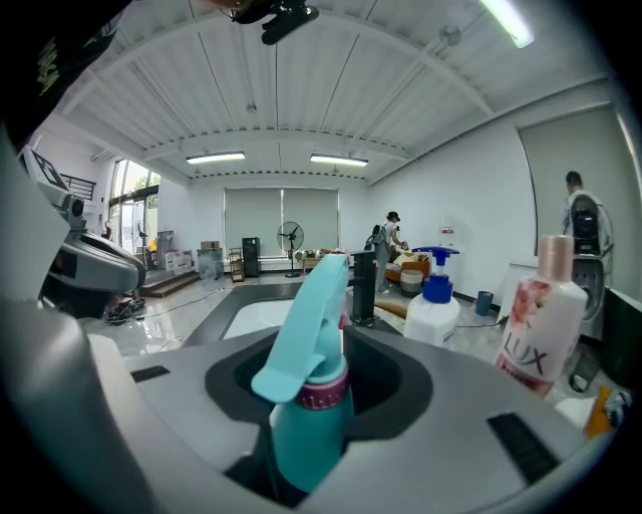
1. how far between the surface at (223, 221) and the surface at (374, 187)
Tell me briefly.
Around 449 cm, point to point.
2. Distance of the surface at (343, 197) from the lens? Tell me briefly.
About 441 cm.
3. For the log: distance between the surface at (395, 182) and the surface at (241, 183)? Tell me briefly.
Straight line: 414 cm.
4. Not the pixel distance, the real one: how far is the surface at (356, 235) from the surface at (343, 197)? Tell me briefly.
approx 123 cm
